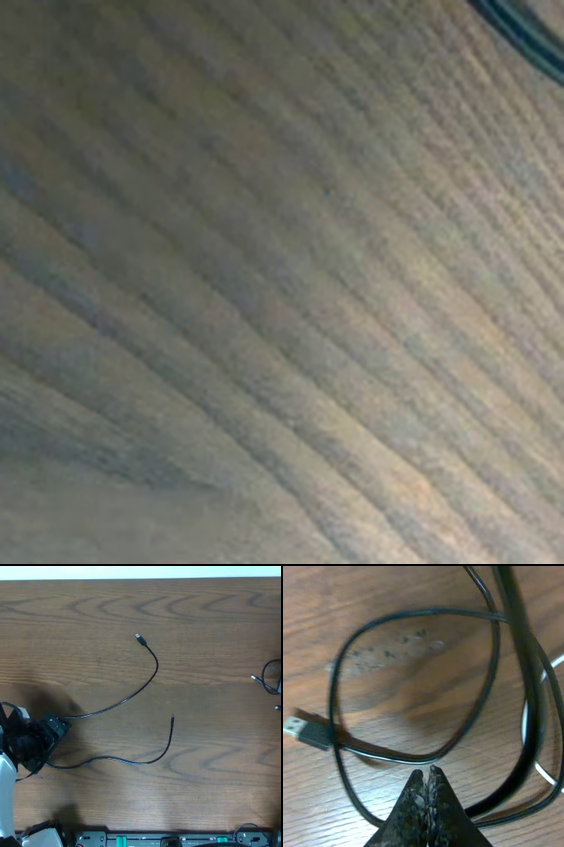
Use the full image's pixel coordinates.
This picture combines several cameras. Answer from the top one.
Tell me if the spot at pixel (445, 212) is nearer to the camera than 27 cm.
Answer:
yes
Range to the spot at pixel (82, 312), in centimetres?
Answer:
15.1 cm
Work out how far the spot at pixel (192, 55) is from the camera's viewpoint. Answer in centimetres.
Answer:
14.4 cm
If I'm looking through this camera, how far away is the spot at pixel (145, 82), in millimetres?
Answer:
143 mm
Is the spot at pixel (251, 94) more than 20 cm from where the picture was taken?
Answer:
no
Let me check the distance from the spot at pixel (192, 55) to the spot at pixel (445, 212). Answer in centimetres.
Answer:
5.4 cm
